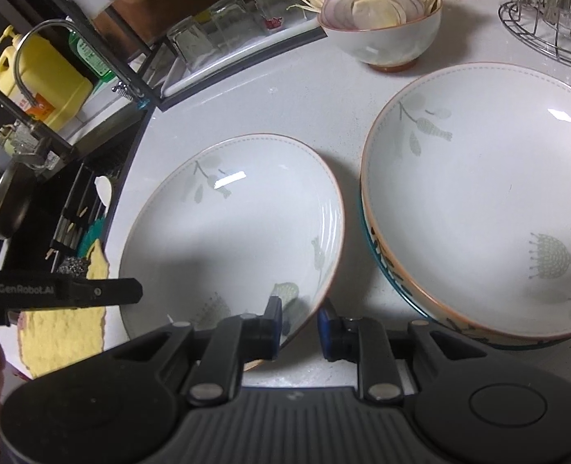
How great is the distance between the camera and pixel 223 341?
7.9 cm

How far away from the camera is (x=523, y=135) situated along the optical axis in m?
0.158

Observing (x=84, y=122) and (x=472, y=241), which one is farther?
(x=84, y=122)

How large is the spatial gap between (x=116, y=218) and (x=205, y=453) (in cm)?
36.5

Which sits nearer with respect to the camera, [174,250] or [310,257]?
[310,257]

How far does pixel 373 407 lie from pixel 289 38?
0.399 meters

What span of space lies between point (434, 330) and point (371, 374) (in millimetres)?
31

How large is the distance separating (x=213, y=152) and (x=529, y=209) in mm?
225

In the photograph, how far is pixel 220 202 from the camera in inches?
8.86

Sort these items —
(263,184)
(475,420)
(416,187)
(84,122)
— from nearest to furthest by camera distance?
(475,420), (416,187), (263,184), (84,122)

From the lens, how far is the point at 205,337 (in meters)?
0.087

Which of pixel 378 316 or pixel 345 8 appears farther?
pixel 345 8

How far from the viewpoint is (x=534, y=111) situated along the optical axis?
14.8 cm

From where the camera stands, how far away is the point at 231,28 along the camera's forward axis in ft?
1.207

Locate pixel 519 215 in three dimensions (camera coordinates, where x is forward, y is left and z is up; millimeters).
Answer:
(145, -142, 10)

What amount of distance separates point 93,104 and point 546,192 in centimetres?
84.1

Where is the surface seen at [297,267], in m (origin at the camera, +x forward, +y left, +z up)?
(0.180, -0.007, -0.021)

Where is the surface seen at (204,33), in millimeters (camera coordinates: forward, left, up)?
(376, 125, 299)

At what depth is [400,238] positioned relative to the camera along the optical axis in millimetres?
156

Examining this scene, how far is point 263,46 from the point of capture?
1.122 feet

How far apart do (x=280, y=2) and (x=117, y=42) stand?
29.0 cm

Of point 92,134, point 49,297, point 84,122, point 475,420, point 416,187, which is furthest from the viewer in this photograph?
point 84,122

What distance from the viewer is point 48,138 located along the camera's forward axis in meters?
0.523
